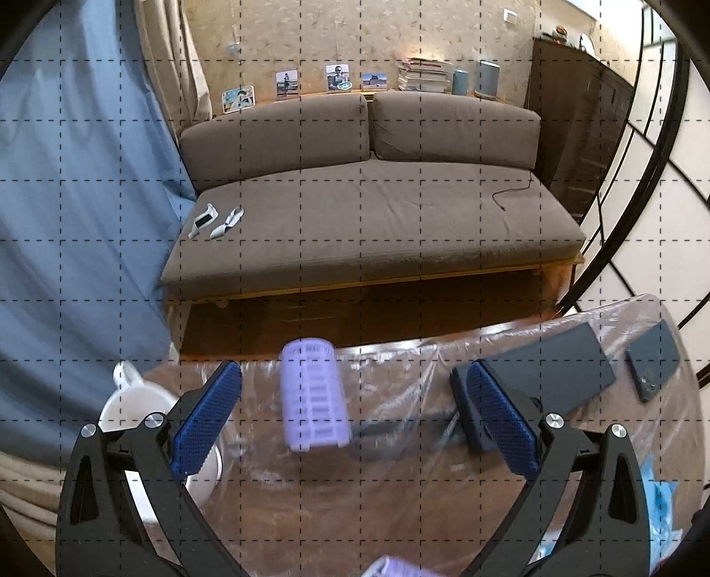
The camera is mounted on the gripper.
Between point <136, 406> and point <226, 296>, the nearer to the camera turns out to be point <136, 406>.
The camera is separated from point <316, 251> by 89.7 centimetres.
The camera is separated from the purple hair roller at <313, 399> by 15.5 centimetres.
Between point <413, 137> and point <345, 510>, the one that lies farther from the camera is point <413, 137>.
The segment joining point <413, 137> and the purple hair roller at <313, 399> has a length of 131.8 centimetres.
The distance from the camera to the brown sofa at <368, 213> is 99.6 centimetres.
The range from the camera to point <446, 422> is 17.1 centimetres.
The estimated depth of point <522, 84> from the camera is 108.7 centimetres.
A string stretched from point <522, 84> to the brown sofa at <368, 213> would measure 141.9 centimetres.
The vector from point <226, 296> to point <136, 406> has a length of 92.5 centimetres.
